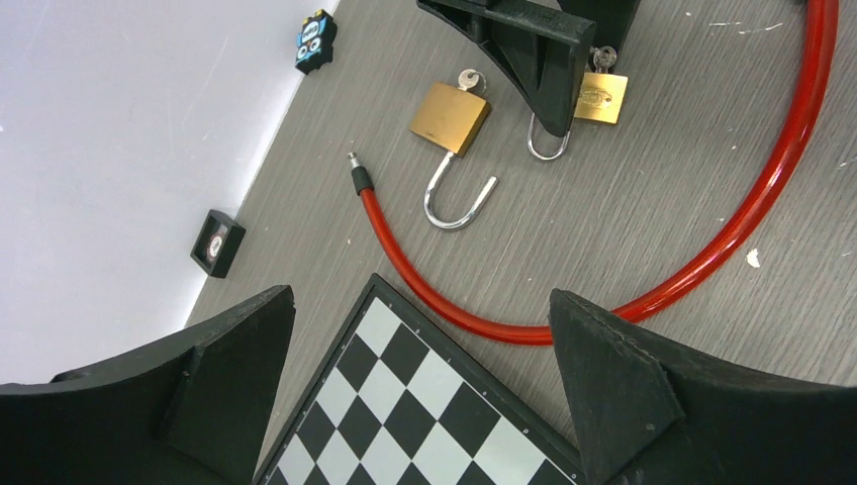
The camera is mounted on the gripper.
Q1. Which is closer to the manipulator's fingertips, the chessboard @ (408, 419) or the padlock @ (454, 111)?
A1. the chessboard

